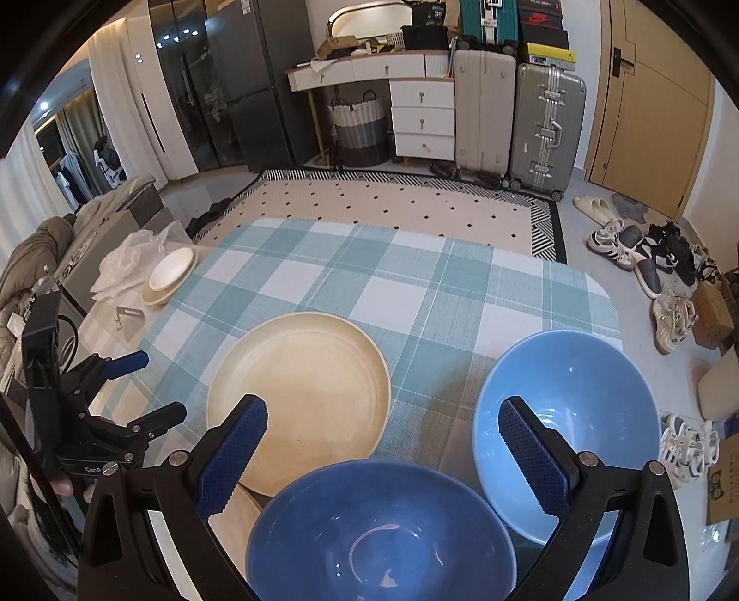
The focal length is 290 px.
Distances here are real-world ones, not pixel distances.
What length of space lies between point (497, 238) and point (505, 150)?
68.6 cm

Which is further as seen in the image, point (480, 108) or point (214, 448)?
point (480, 108)

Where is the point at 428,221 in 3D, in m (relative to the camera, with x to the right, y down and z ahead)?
(0.245, -0.530, 1.446)

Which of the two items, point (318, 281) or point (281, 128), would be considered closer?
point (318, 281)

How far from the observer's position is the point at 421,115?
146.9 centimetres

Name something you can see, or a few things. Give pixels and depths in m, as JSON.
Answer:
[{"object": "dark blue bowl", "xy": [379, 532], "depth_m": 0.204}, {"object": "light blue bowl", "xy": [568, 426], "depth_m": 0.247}]

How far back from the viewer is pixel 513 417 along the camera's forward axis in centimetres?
9.6

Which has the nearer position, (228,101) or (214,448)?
(214,448)

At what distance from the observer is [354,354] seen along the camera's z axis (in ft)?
1.100

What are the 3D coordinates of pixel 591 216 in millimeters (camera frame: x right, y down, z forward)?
(1360, -678, 1388)

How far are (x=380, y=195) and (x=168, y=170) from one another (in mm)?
3222

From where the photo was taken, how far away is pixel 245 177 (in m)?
2.171

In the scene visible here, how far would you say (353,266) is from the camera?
44.1cm

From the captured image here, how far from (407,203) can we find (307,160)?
1.196 meters

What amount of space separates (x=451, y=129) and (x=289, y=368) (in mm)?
1801

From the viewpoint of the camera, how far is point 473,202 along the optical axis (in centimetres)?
153.2

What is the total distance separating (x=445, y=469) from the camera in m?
0.260

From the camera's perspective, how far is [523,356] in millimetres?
224
